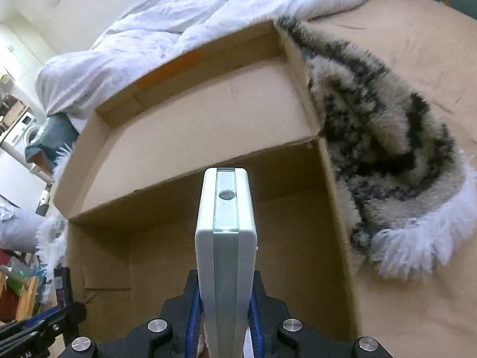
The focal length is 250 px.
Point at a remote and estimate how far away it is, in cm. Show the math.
Position in the image: (225, 270)
Edges: (196, 266), (255, 266)
Apparent size = 255 - 196 = 59 px
True size ~ 2.0 cm
Depth = focal length * true size / apparent size = 250 * 2.0 / 59 = 8.5 cm
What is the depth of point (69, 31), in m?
1.072
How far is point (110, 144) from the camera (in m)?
0.319
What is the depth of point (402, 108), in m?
0.184
